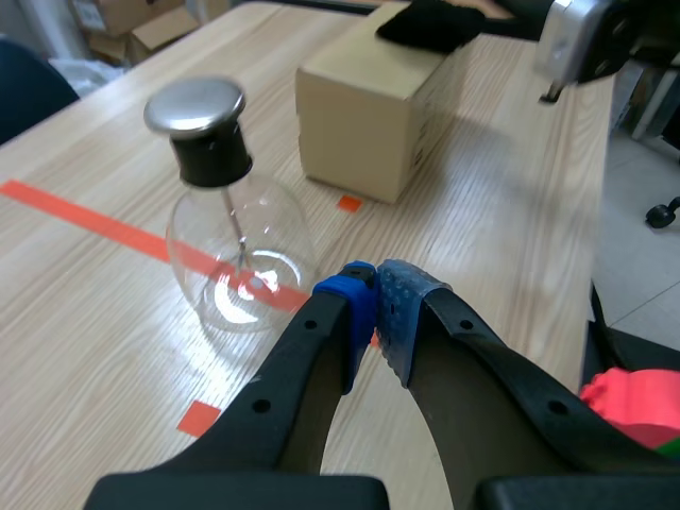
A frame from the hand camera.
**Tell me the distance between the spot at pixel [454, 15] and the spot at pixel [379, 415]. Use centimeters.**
Looks like 34.9 cm.

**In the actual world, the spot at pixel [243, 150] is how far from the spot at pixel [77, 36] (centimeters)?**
Somewhere around 233.2 cm.

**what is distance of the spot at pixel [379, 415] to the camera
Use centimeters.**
I'd estimate 25.7 cm.

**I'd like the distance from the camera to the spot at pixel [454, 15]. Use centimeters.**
It's about 37.5 cm away.

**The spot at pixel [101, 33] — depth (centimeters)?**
Estimated at 189.7 cm.

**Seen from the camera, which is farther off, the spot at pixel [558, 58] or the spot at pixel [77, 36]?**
The spot at pixel [77, 36] is the farther one.

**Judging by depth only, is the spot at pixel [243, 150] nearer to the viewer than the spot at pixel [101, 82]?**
yes

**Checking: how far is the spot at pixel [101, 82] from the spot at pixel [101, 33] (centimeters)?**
Looks like 28.2 cm.

